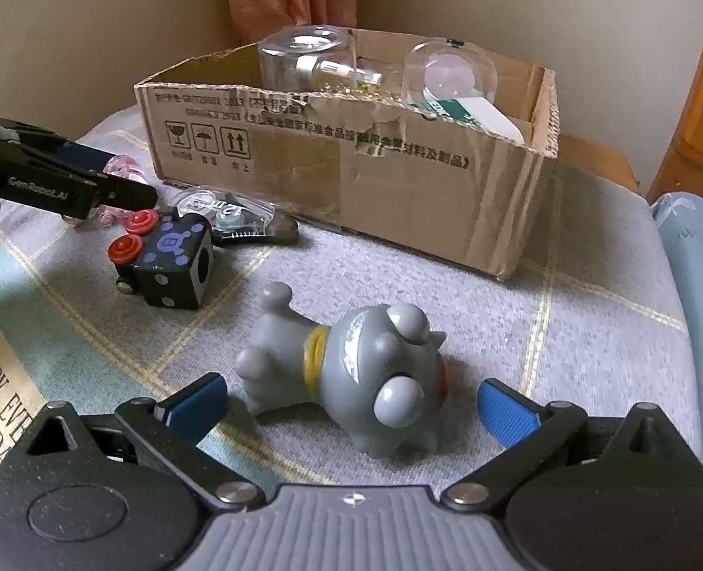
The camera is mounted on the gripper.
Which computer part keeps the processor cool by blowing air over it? The cooling fan
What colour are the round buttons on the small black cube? The round buttons are red.
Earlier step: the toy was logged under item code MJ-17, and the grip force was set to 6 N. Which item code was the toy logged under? MJ-17
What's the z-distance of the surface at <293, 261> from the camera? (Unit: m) 0.204 m
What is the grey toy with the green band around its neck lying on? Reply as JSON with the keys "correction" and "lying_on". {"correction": "the band is yellow, not green", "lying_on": "a cloth with stripes"}
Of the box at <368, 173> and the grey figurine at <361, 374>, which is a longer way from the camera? the box
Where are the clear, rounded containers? They are inside the open cardboard box.
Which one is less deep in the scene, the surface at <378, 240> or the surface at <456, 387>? the surface at <456, 387>
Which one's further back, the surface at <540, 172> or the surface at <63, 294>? the surface at <63, 294>
